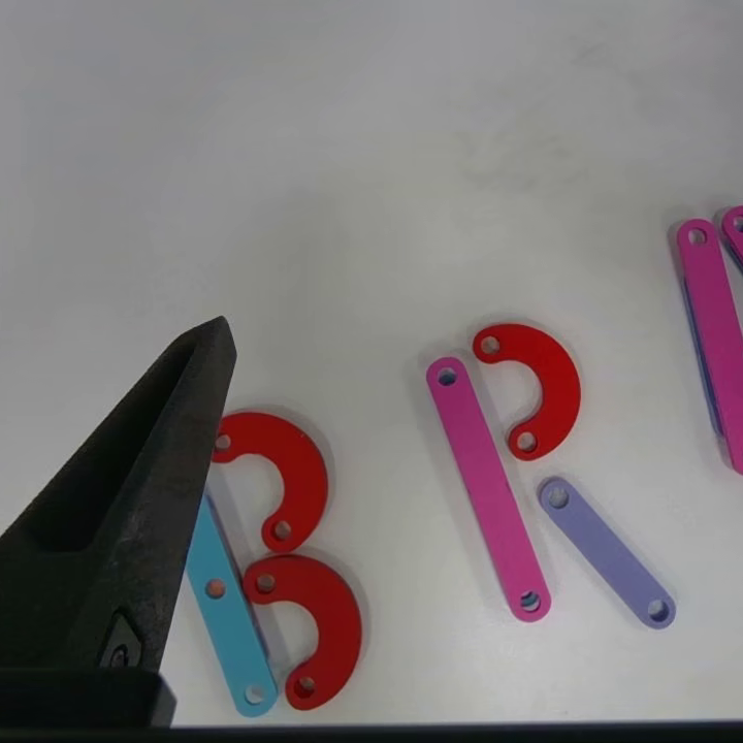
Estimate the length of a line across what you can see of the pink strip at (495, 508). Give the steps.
Physical span ≈ 13.0 cm
Edges: (441, 359), (536, 619)
Apparent span = √((536 - 441)² + (619 - 359)²) = 277 px
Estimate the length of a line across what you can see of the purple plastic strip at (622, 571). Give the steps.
Physical span ≈ 9.1 cm
Edges: (543, 482), (669, 624)
Apparent span = √((669 - 543)² + (624 - 482)²) = 190 px
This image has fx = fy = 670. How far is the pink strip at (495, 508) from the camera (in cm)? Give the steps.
Depth = focal length × physical span / apparent span = 670 × 13.0 / 277 = 31.4 cm
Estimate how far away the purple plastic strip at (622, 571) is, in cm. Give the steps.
Depth = focal length × physical span / apparent span = 670 × 9.1 / 190 = 32.1 cm
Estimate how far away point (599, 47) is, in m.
0.358
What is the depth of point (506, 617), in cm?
31.8
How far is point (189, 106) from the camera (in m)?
0.347
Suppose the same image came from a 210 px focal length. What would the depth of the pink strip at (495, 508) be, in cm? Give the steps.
Depth = focal length × physical span / apparent span = 210 × 13.0 / 277 = 9.9 cm
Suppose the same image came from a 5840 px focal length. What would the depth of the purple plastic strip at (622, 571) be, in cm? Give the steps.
Depth = focal length × physical span / apparent span = 5840 × 9.1 / 190 = 279.7 cm
